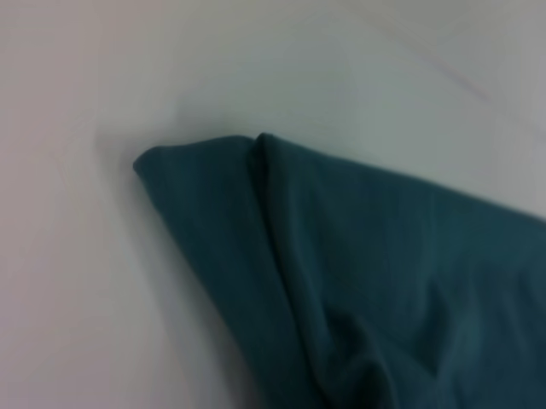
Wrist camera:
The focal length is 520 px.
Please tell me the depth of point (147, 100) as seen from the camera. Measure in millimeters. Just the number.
218

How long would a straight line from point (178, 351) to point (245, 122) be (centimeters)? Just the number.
11.1

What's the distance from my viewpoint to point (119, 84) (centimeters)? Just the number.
21.1

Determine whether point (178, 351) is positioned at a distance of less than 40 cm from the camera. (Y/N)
Y

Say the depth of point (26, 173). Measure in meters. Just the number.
0.177

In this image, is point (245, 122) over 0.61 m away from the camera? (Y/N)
N

